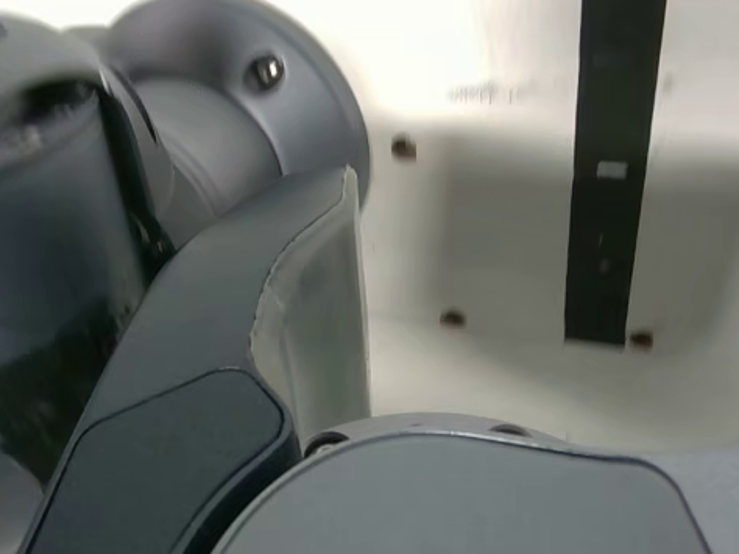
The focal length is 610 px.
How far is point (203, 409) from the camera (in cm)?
7.0
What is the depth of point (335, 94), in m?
0.19
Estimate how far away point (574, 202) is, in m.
0.19
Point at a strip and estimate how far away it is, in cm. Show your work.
Location: (618, 89)
Endpoints: (577, 92), (653, 101)
Apparent size = √((653 − 577)² + (101 − 92)²) = 77 px
Physical size ≈ 2.0 cm
Distance from the camera = focal length × physical size / apparent size = 610 × 2.0 / 77 = 15.8 cm
